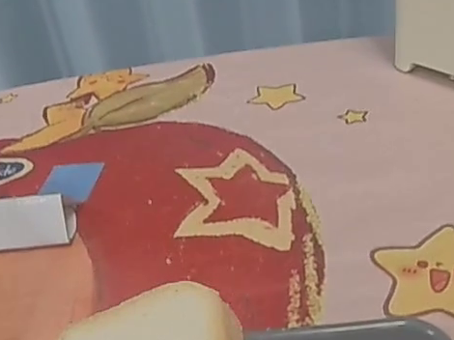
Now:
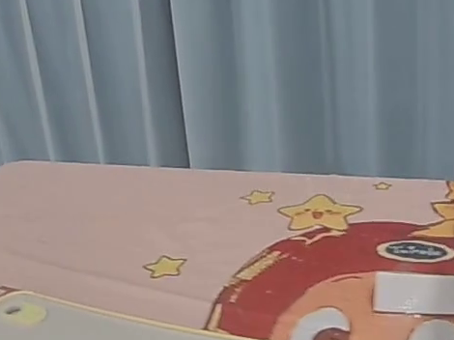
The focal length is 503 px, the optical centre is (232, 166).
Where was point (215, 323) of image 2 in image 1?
out of view
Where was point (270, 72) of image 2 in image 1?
out of view
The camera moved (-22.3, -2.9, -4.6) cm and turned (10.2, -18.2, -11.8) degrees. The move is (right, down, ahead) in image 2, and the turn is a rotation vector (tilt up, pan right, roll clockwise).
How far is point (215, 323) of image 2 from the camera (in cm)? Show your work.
Match in image 1: out of view, so can't triangulate
Estimated depth ≈ 35.5 cm
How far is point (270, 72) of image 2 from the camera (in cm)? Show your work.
Match in image 1: out of view, so can't triangulate
Estimated depth ≈ 107.8 cm
